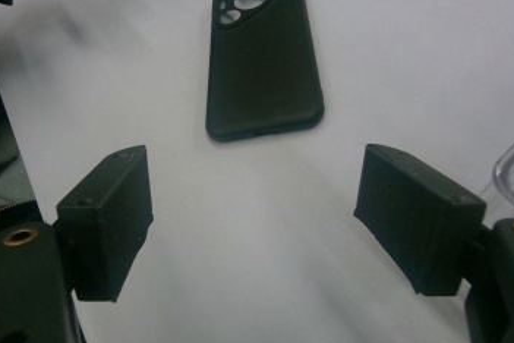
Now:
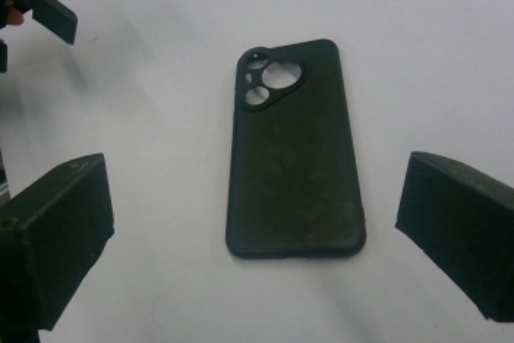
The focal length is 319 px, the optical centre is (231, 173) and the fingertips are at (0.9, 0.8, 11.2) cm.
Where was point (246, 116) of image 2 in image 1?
[221, 33]
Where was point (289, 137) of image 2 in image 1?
[258, 43]
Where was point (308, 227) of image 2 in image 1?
[275, 106]
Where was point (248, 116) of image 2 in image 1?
[223, 33]
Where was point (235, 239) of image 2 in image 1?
[214, 123]
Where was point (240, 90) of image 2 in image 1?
[216, 14]
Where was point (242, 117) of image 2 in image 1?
[218, 34]
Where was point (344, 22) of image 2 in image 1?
out of view
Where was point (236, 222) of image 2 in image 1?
[215, 110]
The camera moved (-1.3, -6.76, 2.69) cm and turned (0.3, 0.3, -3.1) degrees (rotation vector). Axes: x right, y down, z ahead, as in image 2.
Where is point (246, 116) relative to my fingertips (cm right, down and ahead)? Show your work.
Same point in image 1: (221, 33)
Lens distortion: small
Corrected for the turn = (221, 33) rotated by (-0.3, -0.3, 3.1) degrees = (227, 35)
Shift in y = 35 - 116 = -81 px
Pixels from centre = 35 - 173 = -138 px
Depth = (focal length * move down - pixels from centre * move ahead) / shift = (319 * (-6.76) - (-138) * 2.69) / (-81) = (-2156.44 - (-371.22)) / (-81) = -1785.22 / (-81) = 22.0 cm
Right of the camera = (x - centre x) * depth / focal length = (246 - 231) * 22.0 / 319 = 1.0 cm
Down from the camera = (y - centre y) * depth / focal length = (116 - 173) * 22.0 / 319 = -3.9 cm
Offset = (right, down, depth) - fingertips = (1.0, -3.9, 22.0) - (0.9, 0.8, 11.2) = (0.1, -4.7, 10.8) cm
Between the fingers? no
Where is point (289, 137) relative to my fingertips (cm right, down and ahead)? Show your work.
Same point in image 1: (258, 43)
Lens distortion: small
Corrected for the turn = (258, 43) rotated by (-0.3, -0.3, 3.1) degrees = (263, 47)
Shift in y = 47 - 137 = -90 px
Pixels from centre = 47 - 173 = -126 px
Depth = (focal length * move down - pixels from centre * move ahead) / shift = (319 * (-6.76) - (-126) * 2.69) / (-90) = (-2156.44 - (-338.94)) / (-90) = -1817.5 / (-90) = 20.2 cm
Right of the camera = (x - centre x) * depth / focal length = (289 - 231) * 20.2 / 319 = 3.7 cm
Down from the camera = (y - centre y) * depth / focal length = (137 - 173) * 20.2 / 319 = -2.3 cm
Offset = (right, down, depth) - fingertips = (3.7, -2.3, 20.2) - (0.9, 0.8, 11.2) = (2.8, -3.1, 9.0) cm
Between the fingers? no
